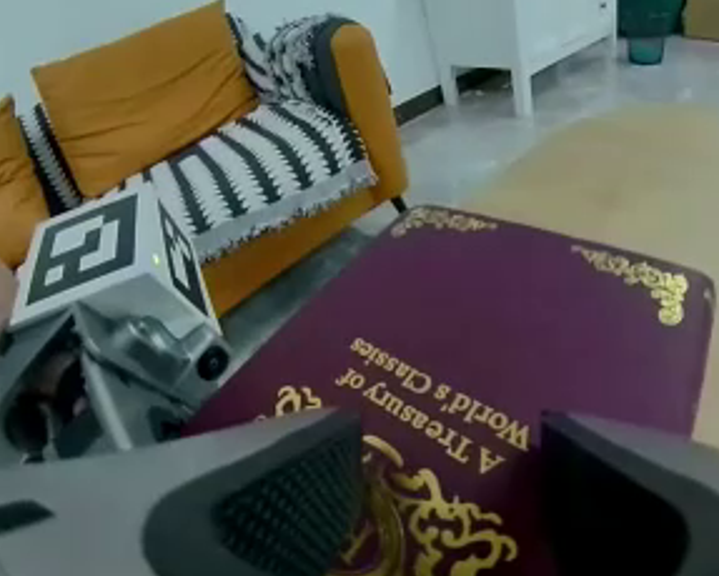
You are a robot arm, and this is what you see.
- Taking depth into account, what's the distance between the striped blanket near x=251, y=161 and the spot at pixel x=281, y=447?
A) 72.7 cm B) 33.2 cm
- A
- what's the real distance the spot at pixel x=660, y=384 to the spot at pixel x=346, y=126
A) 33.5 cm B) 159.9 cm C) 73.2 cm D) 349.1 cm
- C
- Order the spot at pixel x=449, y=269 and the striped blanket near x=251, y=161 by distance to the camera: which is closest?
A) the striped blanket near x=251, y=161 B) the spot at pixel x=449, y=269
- B
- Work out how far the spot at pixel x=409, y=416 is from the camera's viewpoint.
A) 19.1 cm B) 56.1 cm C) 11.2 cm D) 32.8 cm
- C
